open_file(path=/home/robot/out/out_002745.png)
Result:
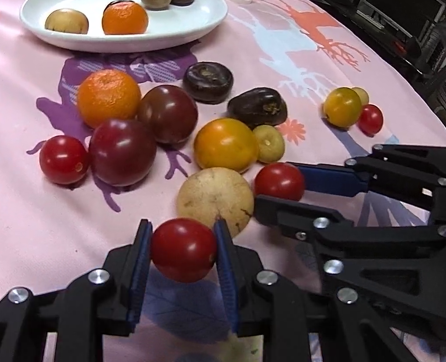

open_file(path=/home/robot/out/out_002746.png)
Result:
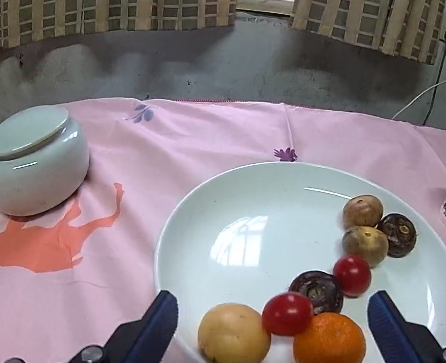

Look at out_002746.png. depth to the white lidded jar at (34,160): 258 mm
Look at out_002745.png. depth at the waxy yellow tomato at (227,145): 158 mm
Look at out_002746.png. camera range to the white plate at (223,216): 278 mm
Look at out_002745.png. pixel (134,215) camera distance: 149 mm
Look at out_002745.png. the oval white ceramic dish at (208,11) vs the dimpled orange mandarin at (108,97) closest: the dimpled orange mandarin
